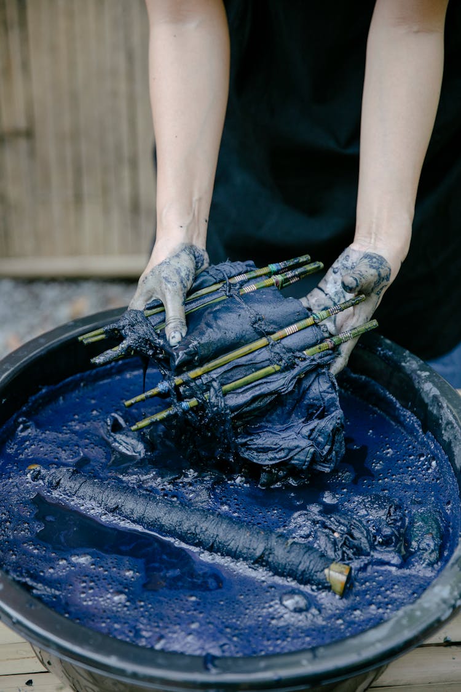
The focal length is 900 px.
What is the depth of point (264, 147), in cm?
121.5
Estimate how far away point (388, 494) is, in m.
0.960
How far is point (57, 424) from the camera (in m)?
1.059
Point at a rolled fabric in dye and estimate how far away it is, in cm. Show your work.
Location: (189, 525)
Edge pixels: (31, 473), (327, 569)
Apparent span = sqrt((327 - 31)^2 + (569 - 473)^2) = 311 px
Real span: about 31.5 cm
Depth = focal length * real span / apparent span = 900 * 31.5 / 311 = 91.2 cm
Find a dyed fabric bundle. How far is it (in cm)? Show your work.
Location: (265, 403)
Edge pixels: (197, 281), (311, 468)
Apparent span = sqrt((311 - 197)^2 + (468 - 281)^2) = 219 px
Real span: about 23.3 cm
Depth = focal length * real span / apparent span = 900 * 23.3 / 219 = 95.8 cm
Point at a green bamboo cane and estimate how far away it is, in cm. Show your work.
Location: (261, 374)
Edge pixels: (133, 427), (377, 324)
Apparent span = sqrt((377 - 133)^2 + (427 - 324)^2) = 265 px
Real span: about 28.0 cm
Depth = focal length * real span / apparent span = 900 * 28.0 / 265 = 95.1 cm
